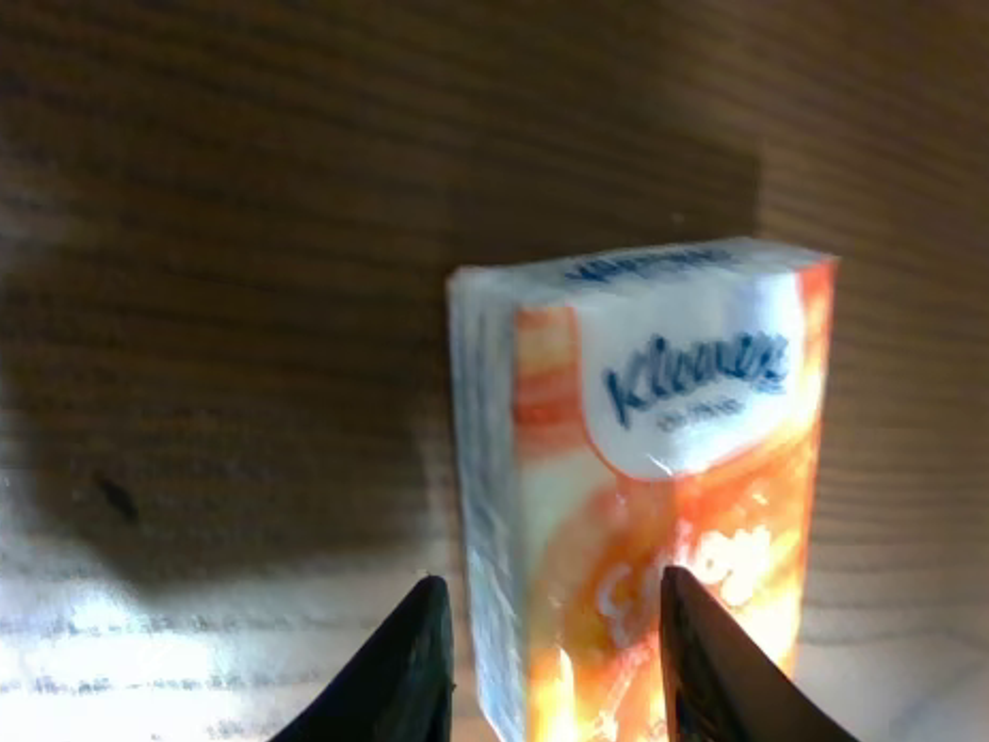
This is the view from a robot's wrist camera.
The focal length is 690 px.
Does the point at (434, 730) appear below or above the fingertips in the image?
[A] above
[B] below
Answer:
B
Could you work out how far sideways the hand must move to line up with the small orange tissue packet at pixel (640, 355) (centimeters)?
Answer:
Right 1.3 cm
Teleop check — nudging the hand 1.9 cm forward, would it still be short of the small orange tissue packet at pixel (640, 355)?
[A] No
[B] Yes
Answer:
A
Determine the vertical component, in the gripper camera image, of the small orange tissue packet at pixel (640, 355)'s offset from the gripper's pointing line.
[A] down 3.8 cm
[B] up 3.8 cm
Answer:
B
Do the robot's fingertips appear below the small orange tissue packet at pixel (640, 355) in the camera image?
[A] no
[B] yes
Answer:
B
